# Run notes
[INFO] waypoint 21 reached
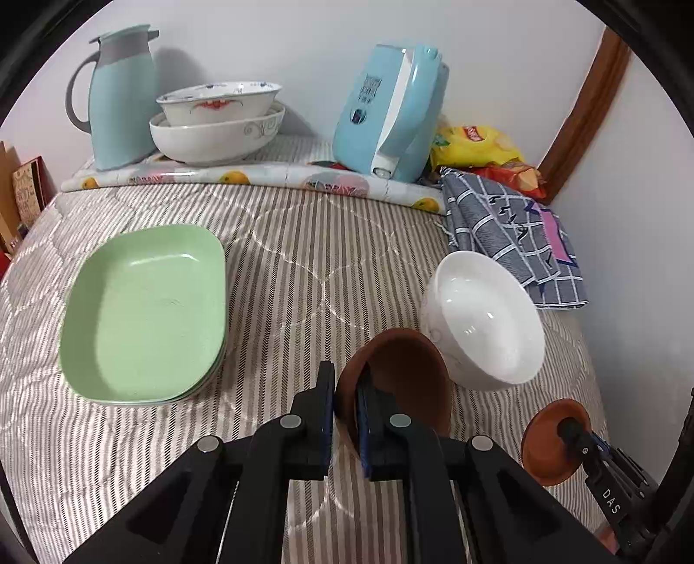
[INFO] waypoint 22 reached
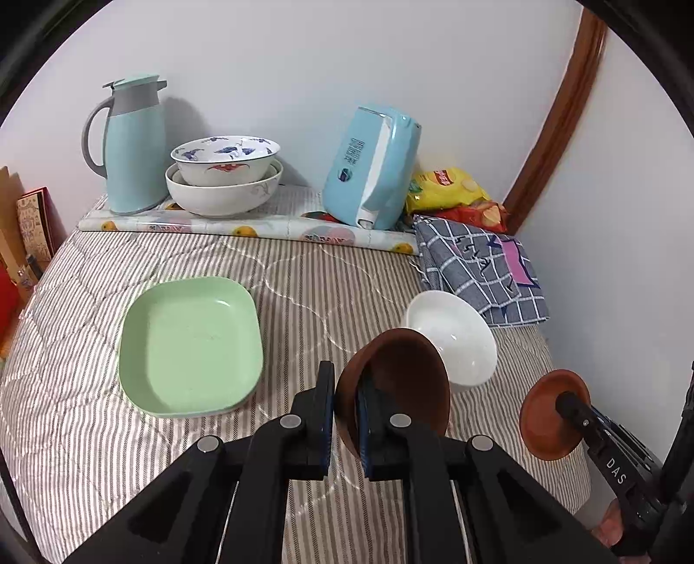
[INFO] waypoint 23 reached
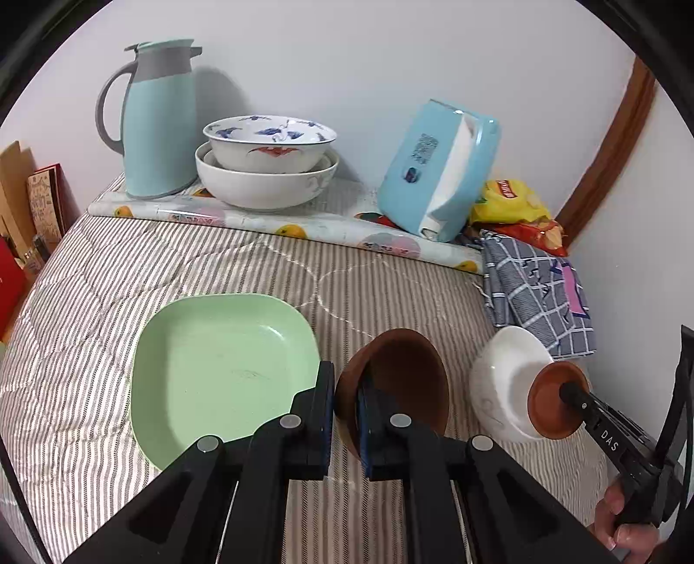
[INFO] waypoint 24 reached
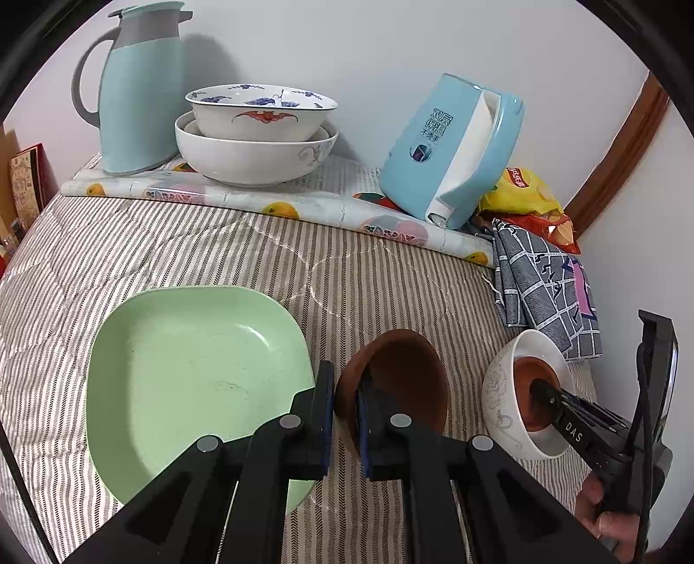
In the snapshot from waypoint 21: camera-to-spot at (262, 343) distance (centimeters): 19.1
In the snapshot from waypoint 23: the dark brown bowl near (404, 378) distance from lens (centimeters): 13.9
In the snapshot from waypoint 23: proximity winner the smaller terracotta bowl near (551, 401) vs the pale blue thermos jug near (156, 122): smaller terracotta bowl
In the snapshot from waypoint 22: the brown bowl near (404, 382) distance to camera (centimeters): 13.9
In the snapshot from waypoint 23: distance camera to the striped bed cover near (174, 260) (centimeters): 25.4
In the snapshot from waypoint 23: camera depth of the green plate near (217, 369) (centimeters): 19.0
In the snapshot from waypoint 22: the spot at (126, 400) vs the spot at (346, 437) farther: spot at (126, 400)
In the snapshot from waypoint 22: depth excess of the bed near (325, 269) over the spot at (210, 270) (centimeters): 5.3
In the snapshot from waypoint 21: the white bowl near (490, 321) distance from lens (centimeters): 22.2
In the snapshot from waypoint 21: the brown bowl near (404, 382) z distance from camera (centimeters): 13.9
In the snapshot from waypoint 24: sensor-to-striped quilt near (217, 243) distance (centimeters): 22.4
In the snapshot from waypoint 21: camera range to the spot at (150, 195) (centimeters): 25.0
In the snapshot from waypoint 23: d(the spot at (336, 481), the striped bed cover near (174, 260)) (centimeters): 27.2
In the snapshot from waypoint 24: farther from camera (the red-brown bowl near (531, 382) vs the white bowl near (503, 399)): red-brown bowl
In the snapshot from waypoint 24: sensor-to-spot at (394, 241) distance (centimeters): 29.6
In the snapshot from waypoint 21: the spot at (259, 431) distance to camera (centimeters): 7.2
